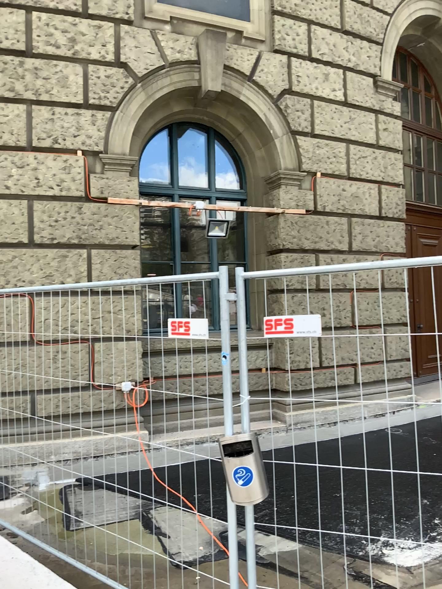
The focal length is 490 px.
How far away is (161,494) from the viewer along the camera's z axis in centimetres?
430

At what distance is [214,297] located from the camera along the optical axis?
238 cm

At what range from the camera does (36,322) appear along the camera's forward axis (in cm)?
344

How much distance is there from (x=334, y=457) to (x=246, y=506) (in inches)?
17.9

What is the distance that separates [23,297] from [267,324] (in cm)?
198

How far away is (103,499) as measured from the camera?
13.8ft

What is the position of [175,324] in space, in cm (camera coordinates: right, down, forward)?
(-24, 16, 255)

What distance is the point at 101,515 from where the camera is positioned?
13.7 feet

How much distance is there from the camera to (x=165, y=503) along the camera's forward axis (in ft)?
13.9

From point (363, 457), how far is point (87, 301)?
1962 millimetres

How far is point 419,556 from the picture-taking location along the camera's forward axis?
2918 millimetres

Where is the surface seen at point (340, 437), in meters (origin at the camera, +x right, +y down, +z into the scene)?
(0.53, 0.65, 2.20)

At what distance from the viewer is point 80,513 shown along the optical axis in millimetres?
4176

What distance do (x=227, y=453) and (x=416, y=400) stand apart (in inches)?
33.3

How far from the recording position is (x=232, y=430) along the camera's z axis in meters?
2.32

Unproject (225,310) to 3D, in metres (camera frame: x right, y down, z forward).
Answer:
(0.02, 0.08, 2.34)
